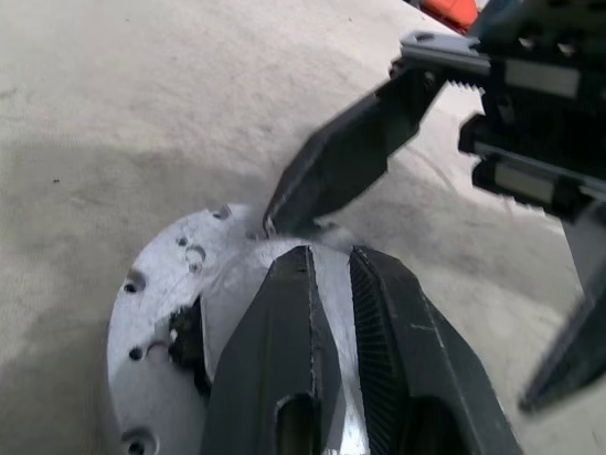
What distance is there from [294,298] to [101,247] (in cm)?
8.8

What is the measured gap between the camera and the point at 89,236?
136 millimetres

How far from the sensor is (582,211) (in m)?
0.12

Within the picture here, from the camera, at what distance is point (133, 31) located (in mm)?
214

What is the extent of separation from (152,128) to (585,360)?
166 millimetres

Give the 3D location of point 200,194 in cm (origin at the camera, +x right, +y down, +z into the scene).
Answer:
(-4.0, -1.3, 16.8)

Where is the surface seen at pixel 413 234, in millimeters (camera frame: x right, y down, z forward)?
(53, 3, 212)

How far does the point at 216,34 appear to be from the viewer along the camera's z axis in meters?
0.25

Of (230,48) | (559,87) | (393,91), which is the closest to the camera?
(559,87)

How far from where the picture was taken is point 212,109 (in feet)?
0.68

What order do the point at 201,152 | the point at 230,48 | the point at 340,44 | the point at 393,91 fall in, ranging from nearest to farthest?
the point at 393,91
the point at 201,152
the point at 230,48
the point at 340,44

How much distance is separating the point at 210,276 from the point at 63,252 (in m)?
0.05

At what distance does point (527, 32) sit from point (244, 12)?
0.699ft

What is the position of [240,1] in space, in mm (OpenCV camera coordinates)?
(-43, -153, 289)

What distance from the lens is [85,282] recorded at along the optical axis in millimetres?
126

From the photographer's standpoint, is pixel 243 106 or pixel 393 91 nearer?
pixel 393 91

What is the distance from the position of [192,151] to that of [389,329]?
0.452 feet

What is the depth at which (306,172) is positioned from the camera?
12.8 cm

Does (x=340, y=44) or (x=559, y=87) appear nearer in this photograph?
(x=559, y=87)

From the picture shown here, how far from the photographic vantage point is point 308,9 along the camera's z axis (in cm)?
33.2

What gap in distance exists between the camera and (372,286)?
0.08 m

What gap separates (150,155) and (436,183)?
15.9 centimetres
